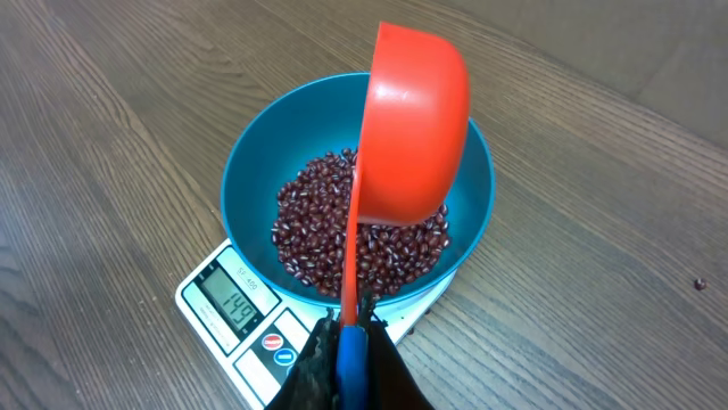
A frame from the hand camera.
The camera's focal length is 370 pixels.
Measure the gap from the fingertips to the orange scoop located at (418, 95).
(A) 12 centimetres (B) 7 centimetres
(B)
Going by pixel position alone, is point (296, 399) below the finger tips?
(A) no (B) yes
(B)
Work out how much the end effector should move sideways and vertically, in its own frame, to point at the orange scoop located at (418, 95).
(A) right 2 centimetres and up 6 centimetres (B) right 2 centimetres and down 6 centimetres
(A)
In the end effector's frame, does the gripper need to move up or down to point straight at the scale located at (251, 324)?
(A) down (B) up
(A)
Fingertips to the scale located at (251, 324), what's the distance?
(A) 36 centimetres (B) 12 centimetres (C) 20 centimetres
(C)
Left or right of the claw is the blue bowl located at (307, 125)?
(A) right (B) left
(B)
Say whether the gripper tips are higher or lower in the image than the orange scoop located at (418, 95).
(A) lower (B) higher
(A)
